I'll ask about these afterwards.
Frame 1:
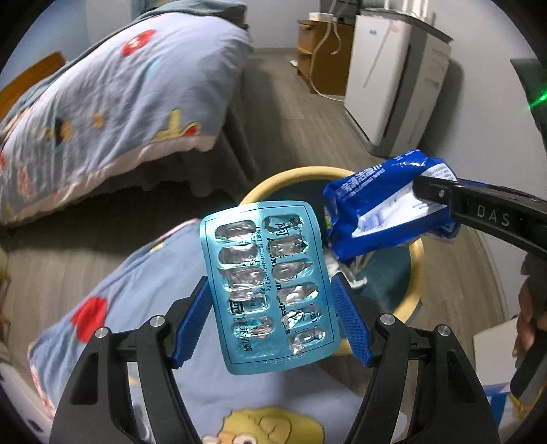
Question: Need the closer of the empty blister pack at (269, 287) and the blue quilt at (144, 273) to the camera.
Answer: the empty blister pack

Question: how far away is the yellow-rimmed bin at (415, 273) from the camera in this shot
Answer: 21.8cm

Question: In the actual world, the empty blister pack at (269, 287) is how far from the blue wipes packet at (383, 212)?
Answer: 12.0cm

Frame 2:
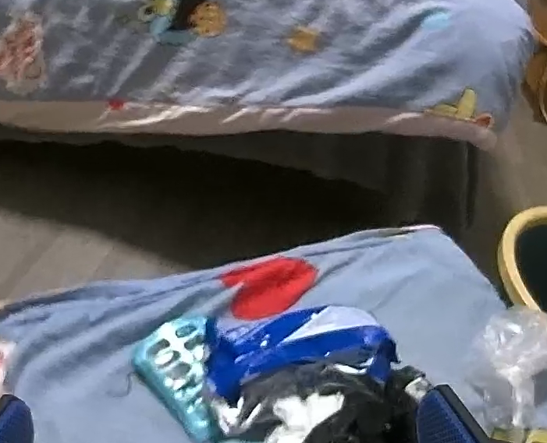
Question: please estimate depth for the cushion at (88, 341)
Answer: 36.4cm

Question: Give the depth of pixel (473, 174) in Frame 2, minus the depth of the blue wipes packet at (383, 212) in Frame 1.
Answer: 55.0cm

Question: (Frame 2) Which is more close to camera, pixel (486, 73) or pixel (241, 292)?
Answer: pixel (241, 292)

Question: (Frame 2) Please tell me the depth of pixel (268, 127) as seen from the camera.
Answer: 65.4cm

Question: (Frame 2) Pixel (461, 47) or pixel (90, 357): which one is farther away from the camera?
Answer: pixel (461, 47)

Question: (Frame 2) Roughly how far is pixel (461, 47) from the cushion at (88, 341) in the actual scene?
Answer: 50.9cm

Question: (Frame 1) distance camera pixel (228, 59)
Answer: 22.2cm

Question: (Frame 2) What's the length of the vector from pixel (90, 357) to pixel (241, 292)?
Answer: 14.4cm

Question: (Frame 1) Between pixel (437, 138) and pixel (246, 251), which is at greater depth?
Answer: pixel (437, 138)

